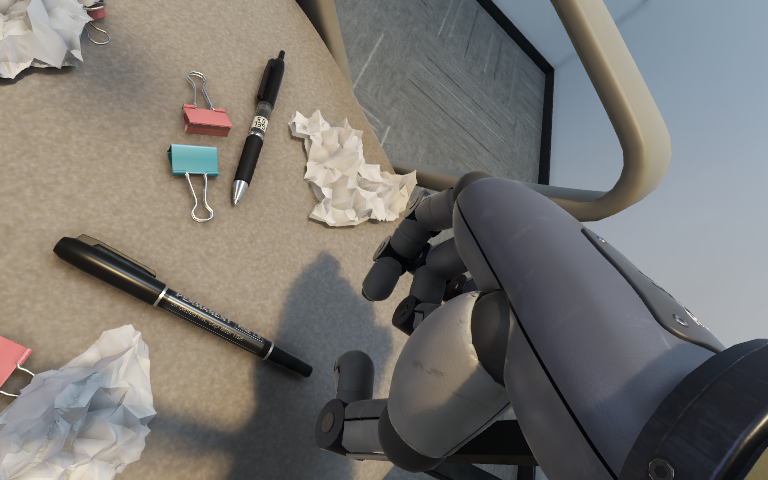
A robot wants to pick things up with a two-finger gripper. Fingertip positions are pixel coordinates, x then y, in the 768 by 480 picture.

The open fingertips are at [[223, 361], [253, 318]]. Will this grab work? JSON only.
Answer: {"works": true}

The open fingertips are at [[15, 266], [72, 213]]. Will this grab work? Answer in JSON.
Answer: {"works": false, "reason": "slips"}

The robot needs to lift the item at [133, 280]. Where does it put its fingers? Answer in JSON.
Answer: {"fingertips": [[178, 346], [212, 291]]}

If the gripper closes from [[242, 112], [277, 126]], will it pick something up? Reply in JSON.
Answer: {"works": true}

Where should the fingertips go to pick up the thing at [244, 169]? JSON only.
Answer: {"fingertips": [[236, 110], [279, 133]]}

